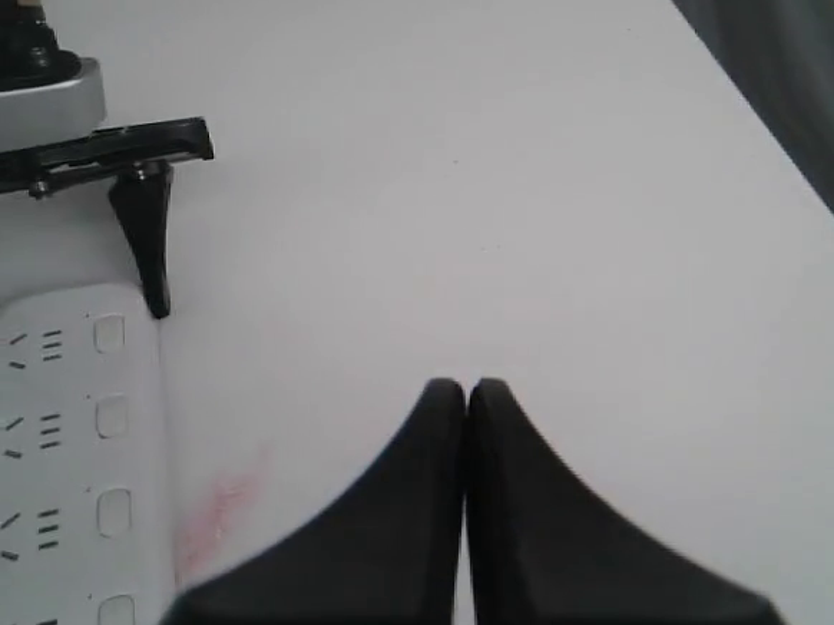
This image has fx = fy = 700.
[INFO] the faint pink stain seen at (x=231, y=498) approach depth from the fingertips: 6.7 in.
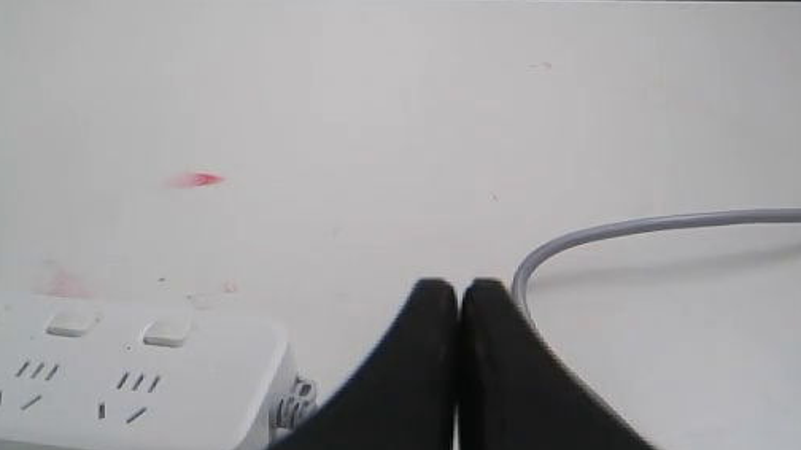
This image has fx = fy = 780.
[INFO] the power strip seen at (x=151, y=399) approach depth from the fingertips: 5.5 in.
